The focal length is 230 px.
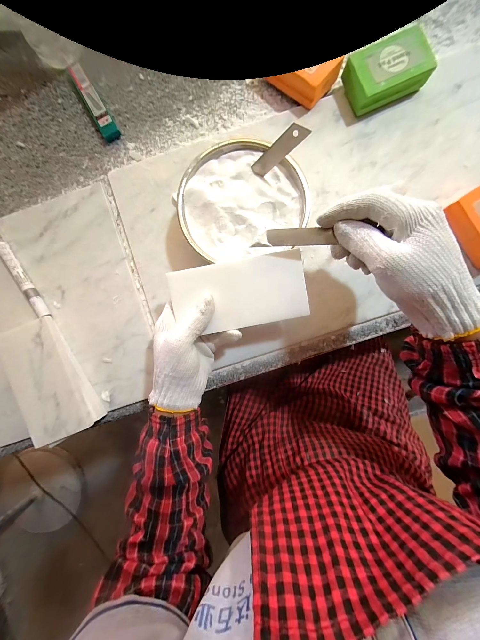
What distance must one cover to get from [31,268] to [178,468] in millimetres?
328

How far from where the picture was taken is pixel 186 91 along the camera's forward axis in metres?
0.33

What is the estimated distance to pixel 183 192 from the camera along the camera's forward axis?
0.26m

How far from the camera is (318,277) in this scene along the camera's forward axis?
0.31 metres

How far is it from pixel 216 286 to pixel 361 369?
371 millimetres

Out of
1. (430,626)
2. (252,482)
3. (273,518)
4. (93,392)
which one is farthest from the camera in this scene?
(252,482)

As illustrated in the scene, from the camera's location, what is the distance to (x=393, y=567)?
155 mm

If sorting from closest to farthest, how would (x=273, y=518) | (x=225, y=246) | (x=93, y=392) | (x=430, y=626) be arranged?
(x=430, y=626) → (x=273, y=518) → (x=225, y=246) → (x=93, y=392)

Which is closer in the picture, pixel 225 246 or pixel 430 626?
pixel 430 626

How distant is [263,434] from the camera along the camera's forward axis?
0.39 metres

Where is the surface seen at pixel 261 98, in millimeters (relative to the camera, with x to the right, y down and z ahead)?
(31, -313, 324)

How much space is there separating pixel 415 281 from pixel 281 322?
15.4cm

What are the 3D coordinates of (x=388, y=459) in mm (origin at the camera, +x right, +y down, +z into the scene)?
(210, 198, 325)

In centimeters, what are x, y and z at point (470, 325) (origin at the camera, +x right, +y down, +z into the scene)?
(17.7, 0.4, 17.6)

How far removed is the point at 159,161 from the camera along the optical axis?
320 millimetres

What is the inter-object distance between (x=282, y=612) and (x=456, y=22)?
686 mm

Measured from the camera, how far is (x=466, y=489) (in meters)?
0.21

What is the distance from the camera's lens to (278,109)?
0.32m

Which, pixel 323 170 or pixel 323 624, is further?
pixel 323 170

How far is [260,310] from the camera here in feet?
0.86

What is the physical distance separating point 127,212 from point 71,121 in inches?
6.43

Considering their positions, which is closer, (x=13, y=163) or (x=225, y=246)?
(x=225, y=246)

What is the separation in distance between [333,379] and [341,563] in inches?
12.76
